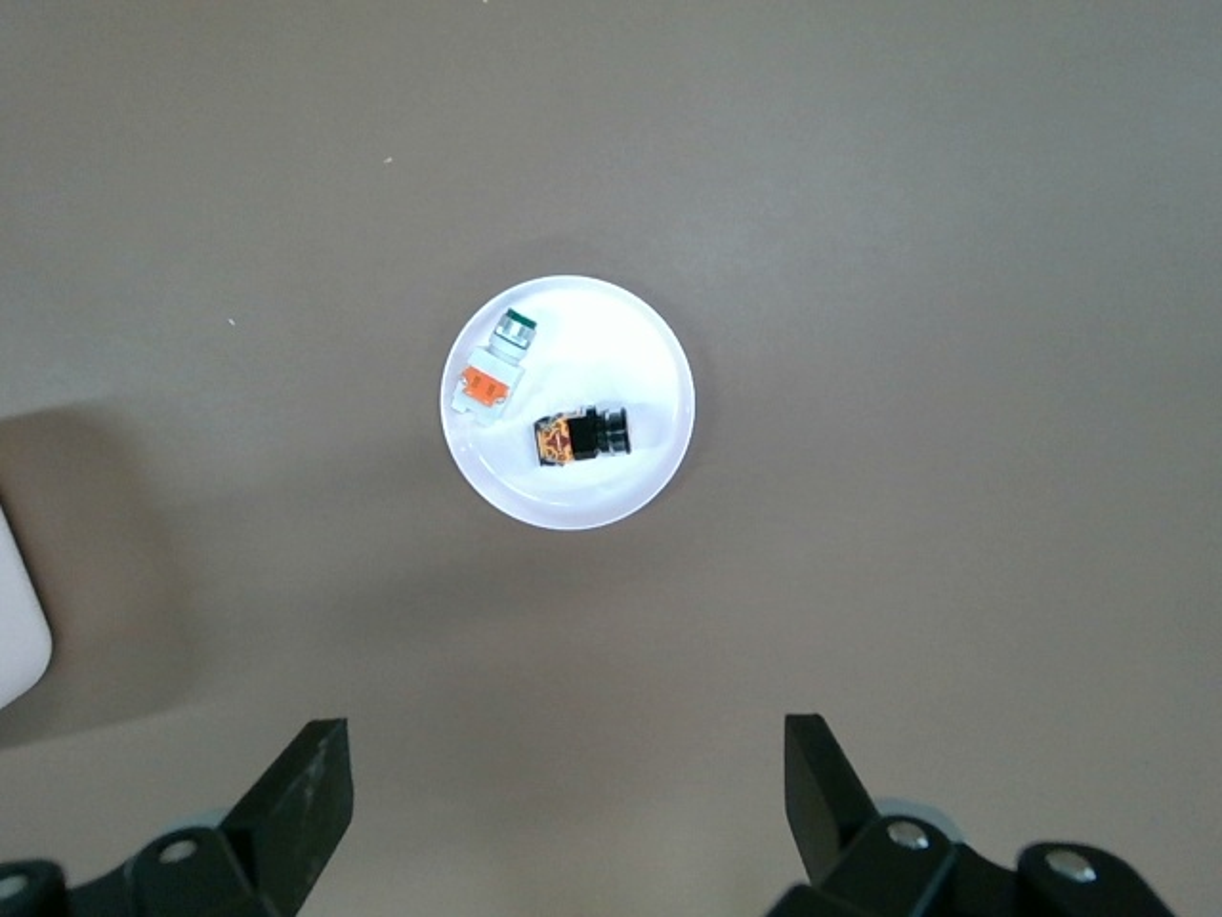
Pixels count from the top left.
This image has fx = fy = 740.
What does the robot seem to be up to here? It seems to be picking up or placing small parts on a dish.
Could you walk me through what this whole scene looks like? A round white plate sits on a plain grayish-brown surface, holding two small parts: one pale with an orange section and a green end, the other black with an orange patterned section. Two black gripper fingers reach in from the bottom corners. Part of a white object with a rounded corner shows at the left edge, casting a shadow.
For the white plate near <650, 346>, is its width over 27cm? No
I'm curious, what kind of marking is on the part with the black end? A mottled orange and dark pattern
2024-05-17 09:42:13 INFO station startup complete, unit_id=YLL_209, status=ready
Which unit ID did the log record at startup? YLL_209
